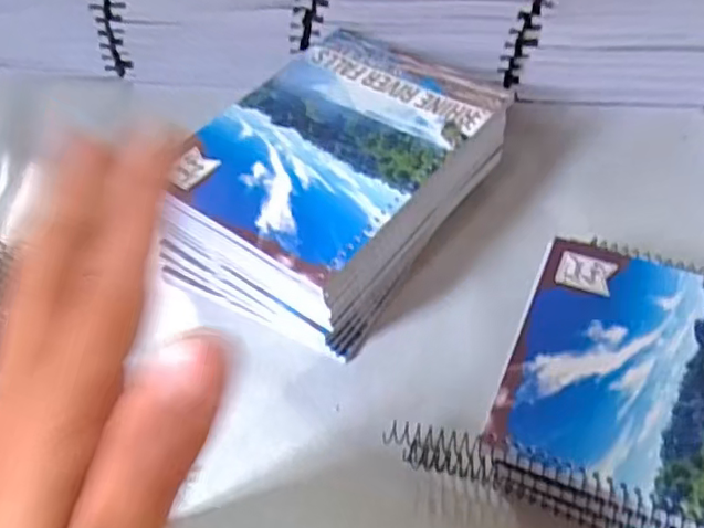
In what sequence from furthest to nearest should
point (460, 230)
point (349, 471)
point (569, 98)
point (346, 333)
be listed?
point (569, 98), point (460, 230), point (346, 333), point (349, 471)

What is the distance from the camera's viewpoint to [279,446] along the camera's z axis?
38.7 cm

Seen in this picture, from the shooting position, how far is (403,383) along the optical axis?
1.352ft

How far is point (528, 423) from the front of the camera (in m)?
0.35

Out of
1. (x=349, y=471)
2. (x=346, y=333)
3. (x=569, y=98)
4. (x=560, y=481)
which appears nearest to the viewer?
(x=560, y=481)

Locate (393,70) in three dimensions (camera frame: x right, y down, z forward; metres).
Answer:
(0.029, -0.135, 0.482)

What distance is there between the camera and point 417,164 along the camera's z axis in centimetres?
41.8

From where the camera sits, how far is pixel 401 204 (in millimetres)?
400

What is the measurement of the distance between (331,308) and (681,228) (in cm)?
25.6

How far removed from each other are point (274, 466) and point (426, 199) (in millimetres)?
180

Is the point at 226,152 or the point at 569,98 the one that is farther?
the point at 569,98

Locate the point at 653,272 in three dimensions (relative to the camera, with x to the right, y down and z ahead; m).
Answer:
(0.175, 0.005, 0.408)

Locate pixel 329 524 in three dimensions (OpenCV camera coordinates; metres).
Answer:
(-0.012, 0.136, 0.361)

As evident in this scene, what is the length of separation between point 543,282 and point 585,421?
0.09 metres

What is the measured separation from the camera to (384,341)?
0.43 metres

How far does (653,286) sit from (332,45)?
273 millimetres

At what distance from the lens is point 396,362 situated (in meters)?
0.42

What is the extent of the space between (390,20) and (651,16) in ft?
0.61

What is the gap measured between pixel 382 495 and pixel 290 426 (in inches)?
2.57

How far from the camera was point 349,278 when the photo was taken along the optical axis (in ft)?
1.28

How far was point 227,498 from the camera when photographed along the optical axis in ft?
1.20

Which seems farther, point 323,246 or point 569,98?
point 569,98

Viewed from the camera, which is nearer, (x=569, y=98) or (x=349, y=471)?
(x=349, y=471)
